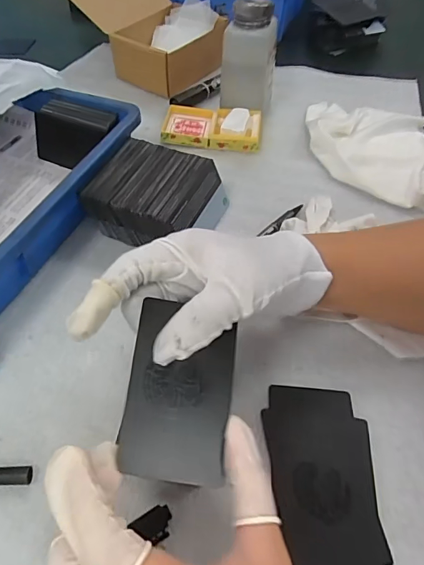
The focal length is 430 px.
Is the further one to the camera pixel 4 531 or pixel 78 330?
pixel 4 531

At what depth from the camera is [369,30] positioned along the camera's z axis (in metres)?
0.540

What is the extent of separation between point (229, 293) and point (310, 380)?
0.125 metres

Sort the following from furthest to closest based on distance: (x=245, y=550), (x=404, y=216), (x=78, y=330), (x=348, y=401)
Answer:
(x=404, y=216), (x=348, y=401), (x=78, y=330), (x=245, y=550)

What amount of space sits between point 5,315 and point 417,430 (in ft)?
0.998

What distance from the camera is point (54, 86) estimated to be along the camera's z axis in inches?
16.11

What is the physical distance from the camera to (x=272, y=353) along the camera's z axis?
1.078 feet

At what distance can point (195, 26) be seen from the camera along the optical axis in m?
0.521

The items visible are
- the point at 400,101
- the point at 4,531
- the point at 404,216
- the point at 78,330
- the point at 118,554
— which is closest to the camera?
the point at 118,554

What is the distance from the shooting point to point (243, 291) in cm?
23.3

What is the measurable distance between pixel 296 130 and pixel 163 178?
19.1cm

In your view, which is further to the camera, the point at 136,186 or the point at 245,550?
the point at 136,186

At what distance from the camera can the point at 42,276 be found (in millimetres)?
361

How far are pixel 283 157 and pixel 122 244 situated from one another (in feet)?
0.639

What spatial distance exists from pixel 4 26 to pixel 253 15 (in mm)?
455

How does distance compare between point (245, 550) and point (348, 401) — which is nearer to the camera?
point (245, 550)

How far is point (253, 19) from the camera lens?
399mm

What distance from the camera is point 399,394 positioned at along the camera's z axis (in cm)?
31.7

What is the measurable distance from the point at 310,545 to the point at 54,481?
154 millimetres

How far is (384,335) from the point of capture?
337mm

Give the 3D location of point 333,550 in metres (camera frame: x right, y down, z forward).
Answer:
(0.063, 0.141, 0.268)

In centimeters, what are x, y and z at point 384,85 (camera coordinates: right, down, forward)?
(21.4, -24.9, 52.8)

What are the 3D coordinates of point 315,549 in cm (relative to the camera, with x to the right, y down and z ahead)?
(5.3, 14.0, 26.7)
